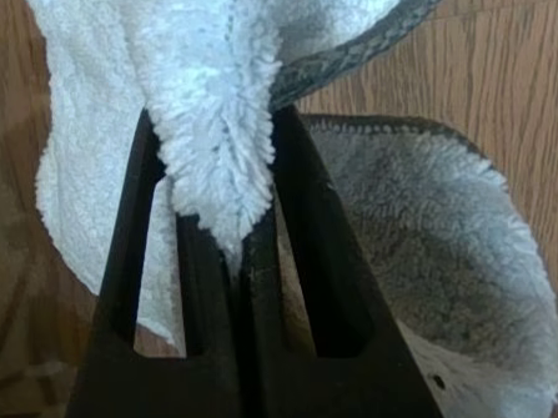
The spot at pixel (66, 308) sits 539 millimetres from the camera.
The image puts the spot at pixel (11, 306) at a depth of 528 millimetres.
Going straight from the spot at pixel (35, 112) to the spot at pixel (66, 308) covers 145 millimetres.
